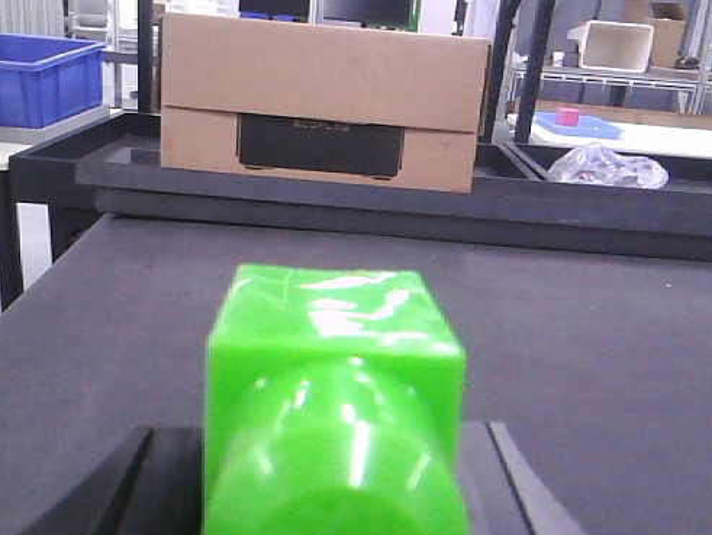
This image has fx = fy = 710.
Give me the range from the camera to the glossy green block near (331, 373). 87 mm or so.
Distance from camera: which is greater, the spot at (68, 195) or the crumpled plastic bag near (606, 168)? The crumpled plastic bag near (606, 168) is farther.
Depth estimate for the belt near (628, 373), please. I'd say 725 mm.
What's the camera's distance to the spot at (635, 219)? About 1049 mm from the camera.
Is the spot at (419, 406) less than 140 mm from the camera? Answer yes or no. yes
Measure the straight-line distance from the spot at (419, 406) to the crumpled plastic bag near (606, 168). Roughly 1730 mm.
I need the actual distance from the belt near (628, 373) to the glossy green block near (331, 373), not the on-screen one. Roughly 697 mm in a straight line.
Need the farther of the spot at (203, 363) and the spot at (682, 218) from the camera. That would be the spot at (682, 218).
